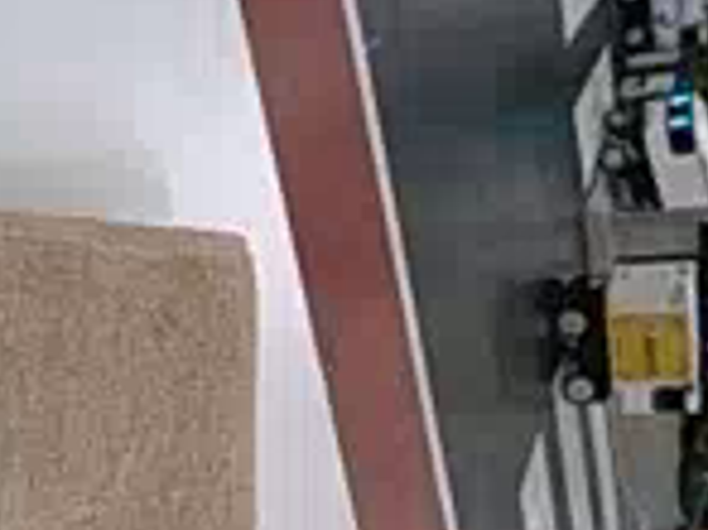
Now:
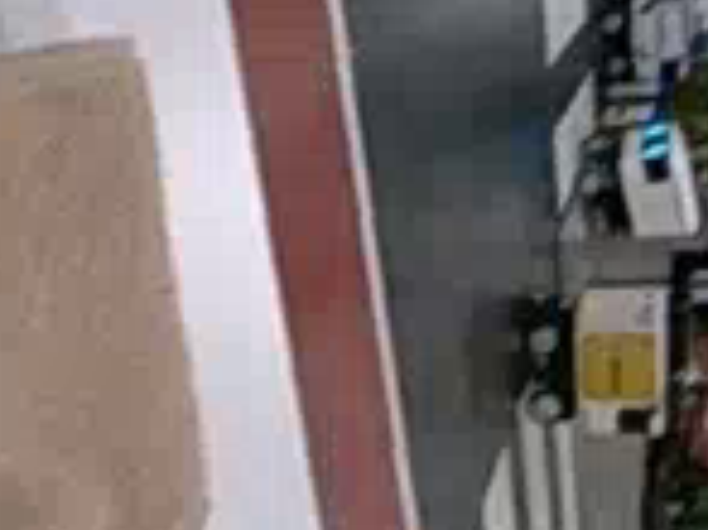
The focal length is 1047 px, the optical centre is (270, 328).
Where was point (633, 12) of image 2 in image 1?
out of view
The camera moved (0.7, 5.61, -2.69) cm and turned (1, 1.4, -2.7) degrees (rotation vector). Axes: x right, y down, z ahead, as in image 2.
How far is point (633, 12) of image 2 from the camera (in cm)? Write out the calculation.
In image 1: out of view, so can't triangulate
Depth ≈ 827.5 cm
